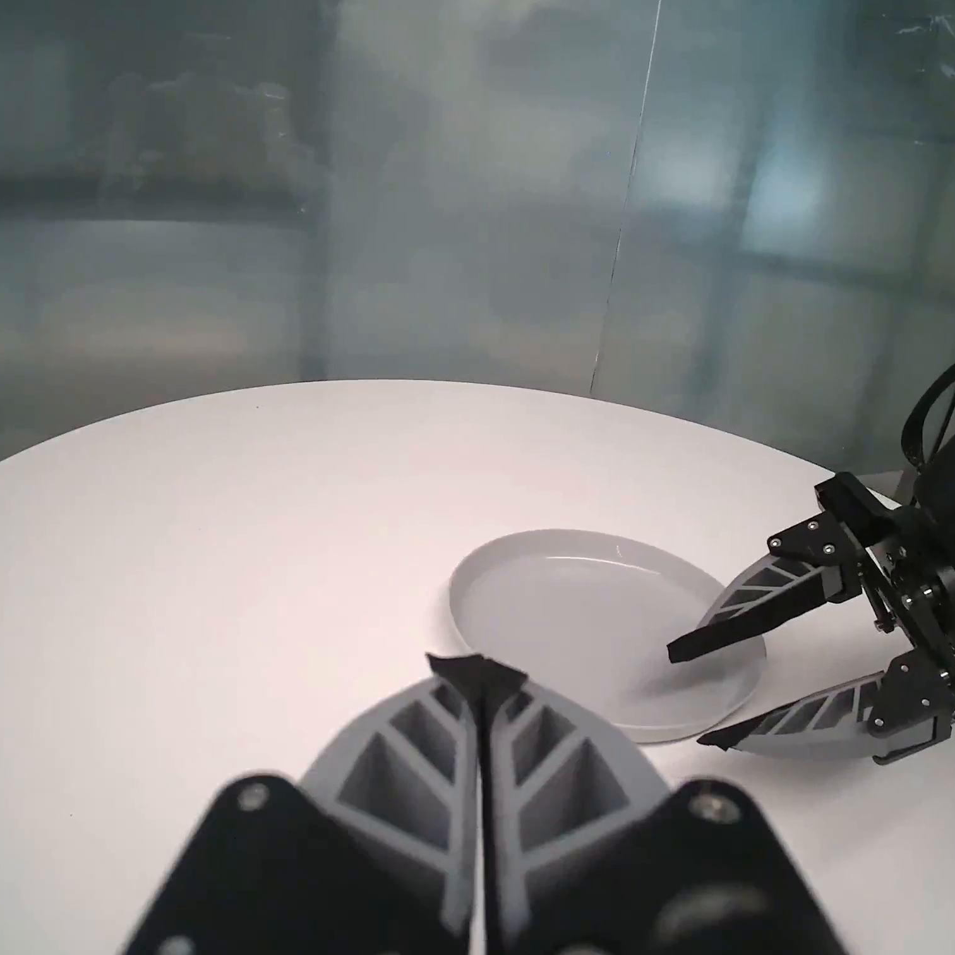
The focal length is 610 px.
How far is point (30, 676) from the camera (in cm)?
27.5
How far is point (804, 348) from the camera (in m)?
1.256
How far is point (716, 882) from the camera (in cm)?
6.2
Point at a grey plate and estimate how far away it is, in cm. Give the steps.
Pixel: (576, 609)
Edges: (477, 549), (747, 698)
Size in the image = sqrt((747 - 477)^2 + (698 - 549)^2) = 308 px
Real size: about 18.2 cm
Distance = focal length * real size / size in the image = 610 * 18.2 / 308 = 36.0 cm
